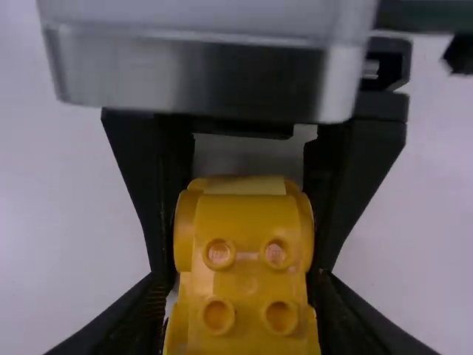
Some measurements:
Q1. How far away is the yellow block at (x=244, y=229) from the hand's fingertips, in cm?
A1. roughly 2.0 centimeters

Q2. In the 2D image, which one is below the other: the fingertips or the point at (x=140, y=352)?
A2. the point at (x=140, y=352)

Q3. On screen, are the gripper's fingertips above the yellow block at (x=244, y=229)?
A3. no

